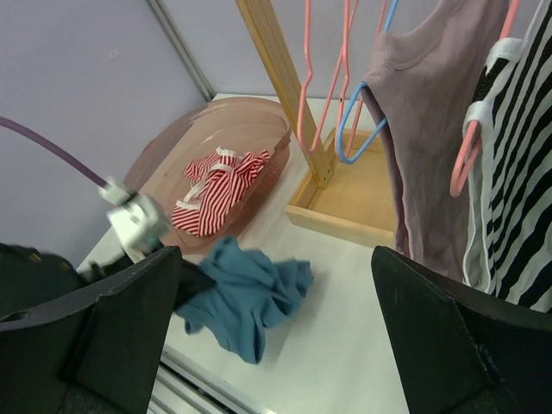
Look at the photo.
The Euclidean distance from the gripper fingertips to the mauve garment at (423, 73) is 22.4 centimeters.
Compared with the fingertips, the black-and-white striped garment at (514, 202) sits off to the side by 26.1 centimeters to the right.
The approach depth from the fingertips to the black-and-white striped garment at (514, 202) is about 16.1 centimeters.
